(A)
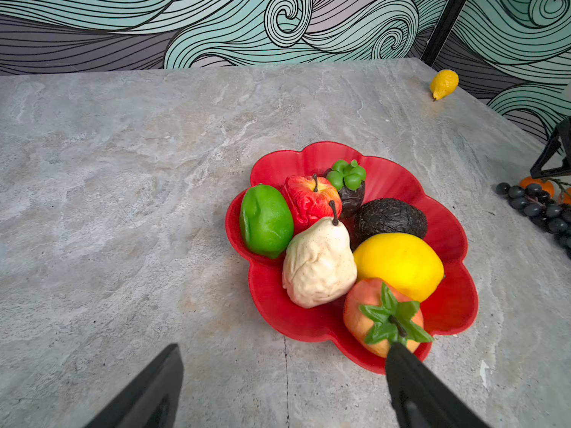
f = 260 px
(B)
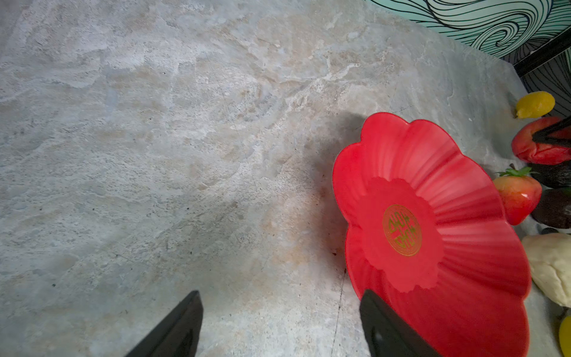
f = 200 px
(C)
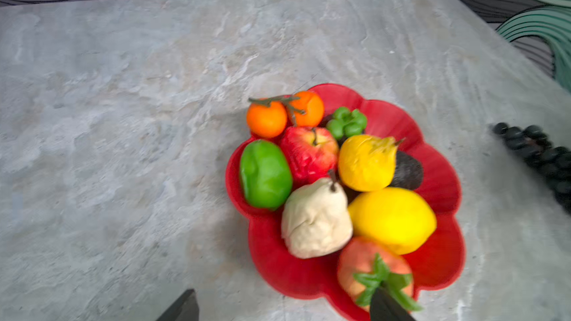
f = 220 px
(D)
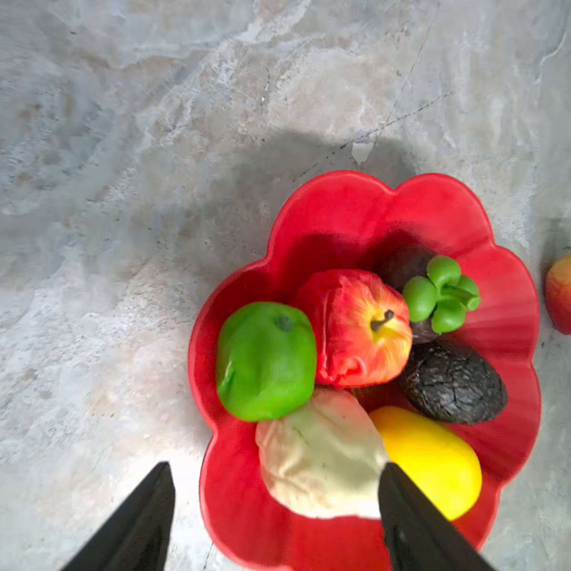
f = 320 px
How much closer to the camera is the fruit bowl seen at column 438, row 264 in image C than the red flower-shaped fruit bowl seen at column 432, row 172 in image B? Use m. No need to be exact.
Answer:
0.06m
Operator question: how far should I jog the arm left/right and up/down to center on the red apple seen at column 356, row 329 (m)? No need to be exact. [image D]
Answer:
Right 0.04m; up 0.00m
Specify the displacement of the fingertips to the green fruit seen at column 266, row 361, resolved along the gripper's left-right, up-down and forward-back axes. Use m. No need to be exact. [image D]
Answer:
Left 0.00m; up 0.00m; forward 0.05m
